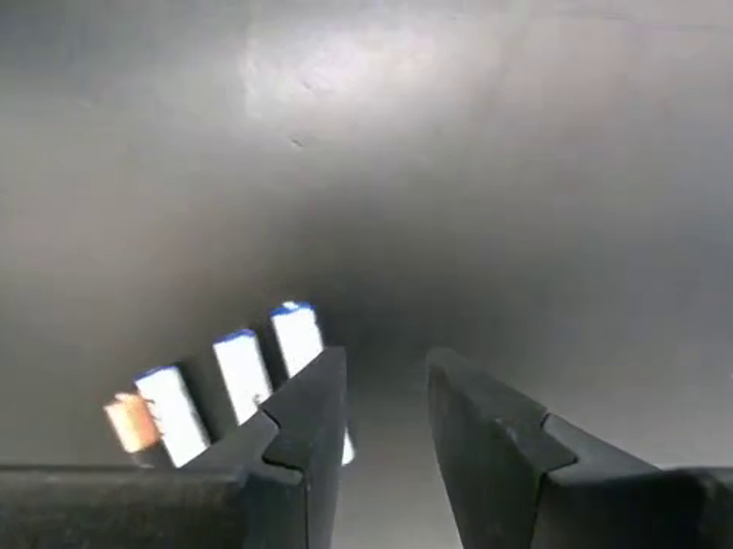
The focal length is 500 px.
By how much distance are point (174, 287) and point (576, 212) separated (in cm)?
10.9

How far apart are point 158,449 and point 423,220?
0.094 metres

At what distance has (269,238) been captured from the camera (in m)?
0.131

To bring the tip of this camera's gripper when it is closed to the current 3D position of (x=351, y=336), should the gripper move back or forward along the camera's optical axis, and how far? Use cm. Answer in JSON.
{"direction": "forward", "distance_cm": 2.5}

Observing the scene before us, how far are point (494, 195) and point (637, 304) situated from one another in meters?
0.049

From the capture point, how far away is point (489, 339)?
0.443ft

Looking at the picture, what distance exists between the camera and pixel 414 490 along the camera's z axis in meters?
0.139

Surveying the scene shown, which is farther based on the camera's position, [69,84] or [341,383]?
[69,84]

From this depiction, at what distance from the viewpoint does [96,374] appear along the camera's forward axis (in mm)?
133

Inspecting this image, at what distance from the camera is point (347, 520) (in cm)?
14.0

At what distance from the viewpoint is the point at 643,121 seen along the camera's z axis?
0.130 m

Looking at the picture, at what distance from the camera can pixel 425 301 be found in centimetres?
13.3

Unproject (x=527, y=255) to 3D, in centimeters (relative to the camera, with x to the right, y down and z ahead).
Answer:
(4.2, -0.5, 13.3)

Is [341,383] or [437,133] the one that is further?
[437,133]

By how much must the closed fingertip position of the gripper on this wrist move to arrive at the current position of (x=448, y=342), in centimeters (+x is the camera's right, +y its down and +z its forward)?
(1.8, -0.2, 2.5)

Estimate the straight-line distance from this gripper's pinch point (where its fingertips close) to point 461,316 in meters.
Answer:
0.034

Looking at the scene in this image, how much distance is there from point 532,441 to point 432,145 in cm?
8.6

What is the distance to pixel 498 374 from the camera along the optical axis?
13.7 cm

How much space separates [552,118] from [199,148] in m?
0.092

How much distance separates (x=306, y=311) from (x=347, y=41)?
0.232 ft

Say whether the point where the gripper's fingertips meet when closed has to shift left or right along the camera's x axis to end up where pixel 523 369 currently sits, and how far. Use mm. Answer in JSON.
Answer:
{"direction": "right", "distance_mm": 39}

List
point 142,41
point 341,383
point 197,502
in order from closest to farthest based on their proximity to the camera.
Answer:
point 197,502 → point 341,383 → point 142,41

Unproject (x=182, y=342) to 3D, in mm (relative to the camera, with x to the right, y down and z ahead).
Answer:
(-51, 19, 133)

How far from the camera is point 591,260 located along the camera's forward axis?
5.27 inches

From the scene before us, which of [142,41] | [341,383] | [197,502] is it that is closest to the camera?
[197,502]

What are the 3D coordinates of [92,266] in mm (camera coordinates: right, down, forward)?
(-75, -2, 130)

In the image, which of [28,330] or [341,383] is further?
[28,330]
